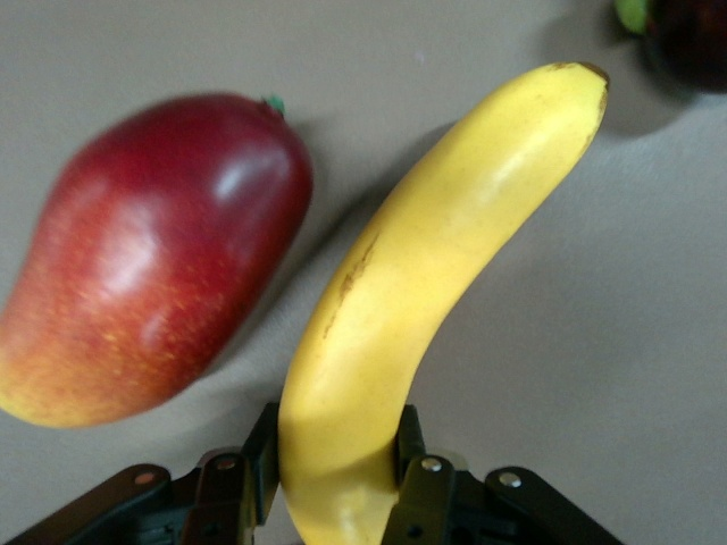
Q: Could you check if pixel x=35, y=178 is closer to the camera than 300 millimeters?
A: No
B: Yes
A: B
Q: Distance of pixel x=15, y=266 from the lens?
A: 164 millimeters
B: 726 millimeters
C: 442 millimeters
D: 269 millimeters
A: A
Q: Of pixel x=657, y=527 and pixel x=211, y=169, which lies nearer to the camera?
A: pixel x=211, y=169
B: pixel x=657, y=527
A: A
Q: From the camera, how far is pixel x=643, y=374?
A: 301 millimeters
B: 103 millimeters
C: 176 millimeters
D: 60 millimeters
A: C
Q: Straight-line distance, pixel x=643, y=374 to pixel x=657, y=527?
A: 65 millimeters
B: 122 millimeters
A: A
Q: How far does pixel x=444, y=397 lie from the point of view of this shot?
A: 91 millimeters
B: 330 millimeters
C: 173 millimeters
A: C
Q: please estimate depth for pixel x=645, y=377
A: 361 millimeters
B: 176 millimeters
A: B
